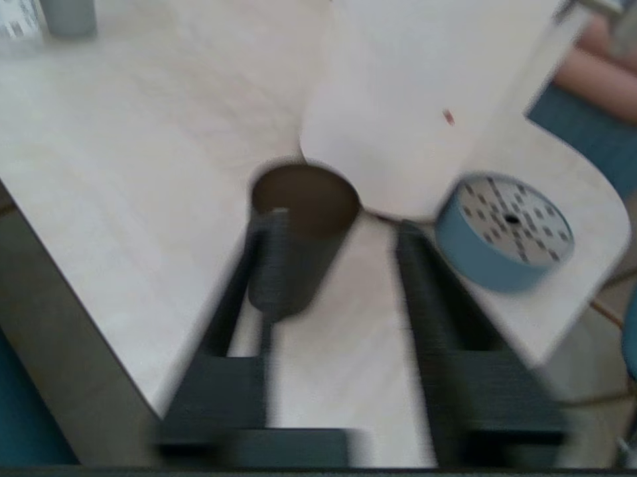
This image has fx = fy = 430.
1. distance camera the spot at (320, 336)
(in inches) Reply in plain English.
From where the picture was taken, the spot at (320, 336) is about 14.5 in away.
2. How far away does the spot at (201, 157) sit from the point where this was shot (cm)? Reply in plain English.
The spot at (201, 157) sits 48.3 cm from the camera.
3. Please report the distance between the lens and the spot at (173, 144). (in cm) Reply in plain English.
From the viewpoint of this photo, the spot at (173, 144) is 48.8 cm away.
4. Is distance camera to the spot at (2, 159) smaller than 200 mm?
no
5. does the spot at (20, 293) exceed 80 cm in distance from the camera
yes
